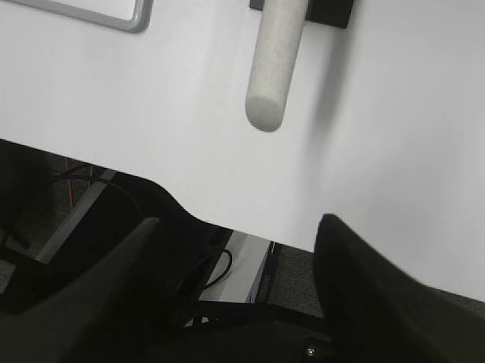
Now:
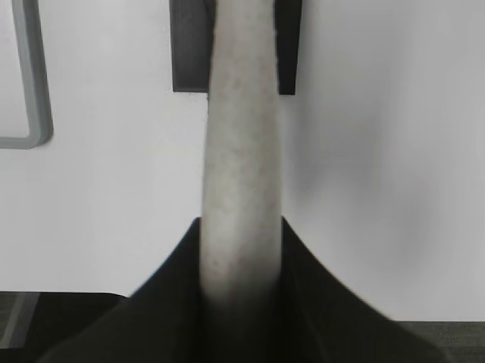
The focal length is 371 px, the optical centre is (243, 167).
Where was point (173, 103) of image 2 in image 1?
[247, 20]
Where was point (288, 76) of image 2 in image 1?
[345, 10]
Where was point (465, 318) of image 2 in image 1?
[475, 294]
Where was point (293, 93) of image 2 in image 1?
[345, 27]
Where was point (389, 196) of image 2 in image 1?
[415, 141]
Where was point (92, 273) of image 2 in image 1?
[143, 158]
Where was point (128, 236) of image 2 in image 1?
[181, 130]
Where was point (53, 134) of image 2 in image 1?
[148, 25]
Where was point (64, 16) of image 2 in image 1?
out of view
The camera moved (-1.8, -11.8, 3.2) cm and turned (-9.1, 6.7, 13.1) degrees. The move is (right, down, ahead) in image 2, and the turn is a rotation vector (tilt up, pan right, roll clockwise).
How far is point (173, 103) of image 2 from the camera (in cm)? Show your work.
Same point in image 1: (247, 20)
Lens distortion: small
Corrected for the turn = (247, 20) rotated by (9.1, -6.7, -13.1) degrees = (158, -47)
Disparity in y = -47 - 103 = -150 px
Pixels from centre = -47 - 167 = -214 px
Depth = (focal length * move down - pixels from centre * move ahead) / disparity = (371 * (-11.8) - (-214) * 3.2) / (-150) = (-4377.8 - (-684.8)) / (-150) = -3693 / (-150) = 24.6 cm
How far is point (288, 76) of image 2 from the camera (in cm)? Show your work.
Same point in image 1: (345, 10)
Lens distortion: small
Corrected for the turn = (345, 10) rotated by (9.1, -6.7, -13.1) degrees = (259, -77)
Disparity in y = -77 - 76 = -153 px
Pixels from centre = -77 - 167 = -244 px
Depth = (focal length * move down - pixels from centre * move ahead) / disparity = (371 * (-11.8) - (-244) * 3.2) / (-153) = (-4377.8 - (-780.8)) / (-153) = -3597 / (-153) = 23.5 cm
